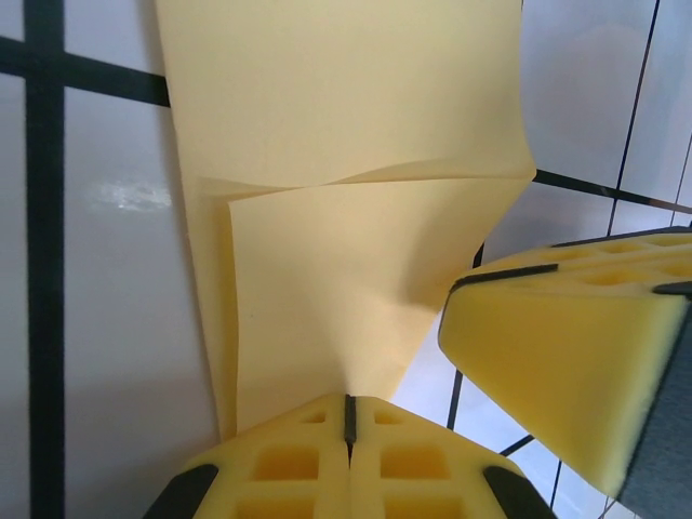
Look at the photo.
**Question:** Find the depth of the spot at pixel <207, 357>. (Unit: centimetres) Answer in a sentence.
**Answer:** In this image, the depth of the spot at pixel <207, 357> is roughly 7.2 cm.

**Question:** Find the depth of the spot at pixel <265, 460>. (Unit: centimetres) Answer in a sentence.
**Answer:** In this image, the depth of the spot at pixel <265, 460> is roughly 7.1 cm.

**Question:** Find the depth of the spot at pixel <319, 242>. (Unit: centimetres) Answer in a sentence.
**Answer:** In this image, the depth of the spot at pixel <319, 242> is roughly 8.1 cm.

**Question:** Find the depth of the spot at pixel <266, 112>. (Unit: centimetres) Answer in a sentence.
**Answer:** In this image, the depth of the spot at pixel <266, 112> is roughly 7.0 cm.

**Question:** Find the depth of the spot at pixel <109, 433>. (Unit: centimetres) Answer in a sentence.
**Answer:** In this image, the depth of the spot at pixel <109, 433> is roughly 6.4 cm.

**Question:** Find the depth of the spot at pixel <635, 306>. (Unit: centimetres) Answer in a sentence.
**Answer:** In this image, the depth of the spot at pixel <635, 306> is roughly 6.5 cm.

